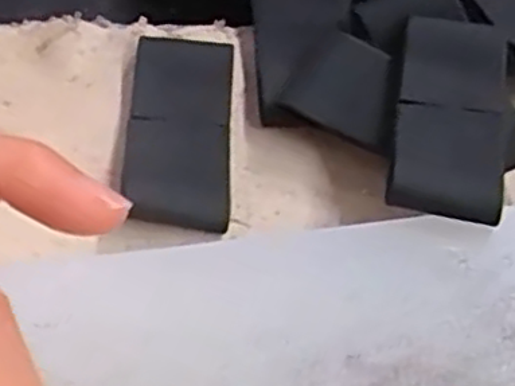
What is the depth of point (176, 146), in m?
0.220
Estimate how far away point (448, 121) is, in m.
0.210
